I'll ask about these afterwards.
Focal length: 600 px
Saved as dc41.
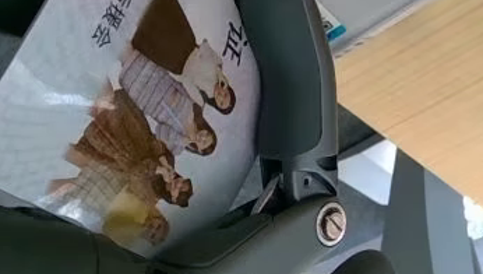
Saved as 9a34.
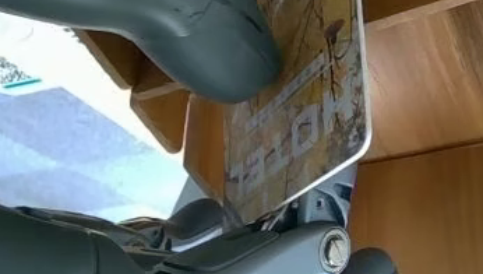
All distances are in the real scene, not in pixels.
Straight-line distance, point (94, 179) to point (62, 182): 0.170 m.
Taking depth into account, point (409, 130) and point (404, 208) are 0.029 m apart.
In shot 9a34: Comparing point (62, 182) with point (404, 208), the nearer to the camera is point (404, 208).
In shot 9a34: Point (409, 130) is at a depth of 0.217 m.
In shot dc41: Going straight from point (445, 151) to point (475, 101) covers 0.035 m.
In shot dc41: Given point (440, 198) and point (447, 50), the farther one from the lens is point (440, 198).
